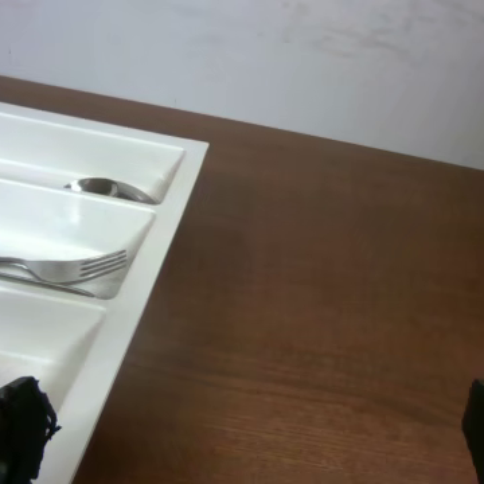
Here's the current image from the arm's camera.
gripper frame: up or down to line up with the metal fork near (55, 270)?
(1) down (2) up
1

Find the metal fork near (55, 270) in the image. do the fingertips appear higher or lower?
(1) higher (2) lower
2

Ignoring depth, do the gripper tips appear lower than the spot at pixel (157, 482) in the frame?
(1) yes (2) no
2

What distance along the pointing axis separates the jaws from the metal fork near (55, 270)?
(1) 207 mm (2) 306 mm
1

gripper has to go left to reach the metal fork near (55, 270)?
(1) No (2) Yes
2

